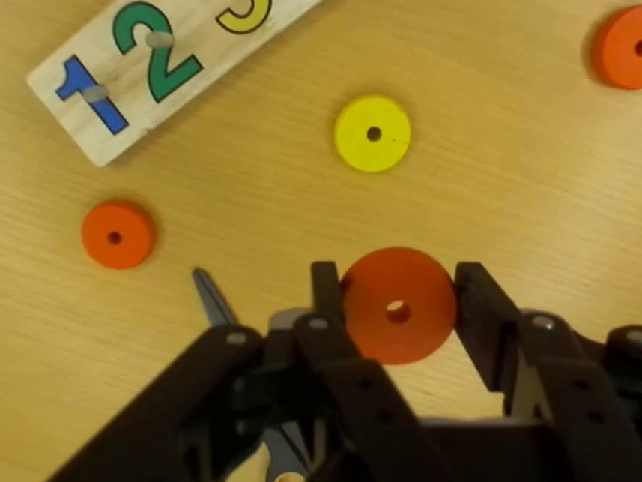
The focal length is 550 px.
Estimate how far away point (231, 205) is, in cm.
28.5
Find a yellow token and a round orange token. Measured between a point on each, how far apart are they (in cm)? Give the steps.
Yellow token: at (371, 131), depth ≈ 26.5 cm
Round orange token: at (118, 225), depth ≈ 28.0 cm
Gap in the image plane ≈ 13.5 cm
Depth gap = 28.0 - 26.5 = 1.5 cm
Total distance = sqrt(gap in the image plane^2 + depth gap^2) = sqrt(13.5^2 + 1.5^2) = 13.6 cm
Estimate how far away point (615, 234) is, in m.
0.283
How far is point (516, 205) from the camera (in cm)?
28.0
